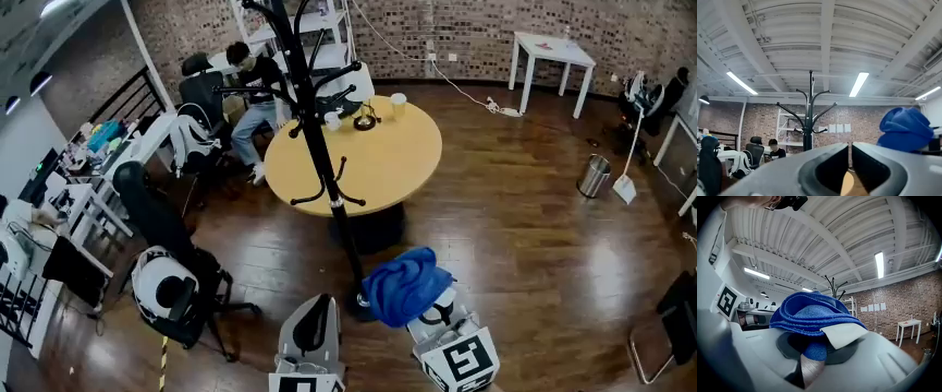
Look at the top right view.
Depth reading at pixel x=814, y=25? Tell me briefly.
Close to 122 centimetres.
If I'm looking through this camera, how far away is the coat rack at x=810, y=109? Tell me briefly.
Around 56 centimetres.
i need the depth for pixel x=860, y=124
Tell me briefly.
Looks like 266 centimetres.
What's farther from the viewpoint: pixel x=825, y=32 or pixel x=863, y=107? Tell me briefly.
Pixel x=863, y=107, I'd say.
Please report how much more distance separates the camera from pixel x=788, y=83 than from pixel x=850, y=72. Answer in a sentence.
Depth difference is 82 centimetres.
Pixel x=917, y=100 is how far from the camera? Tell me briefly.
Around 230 centimetres.
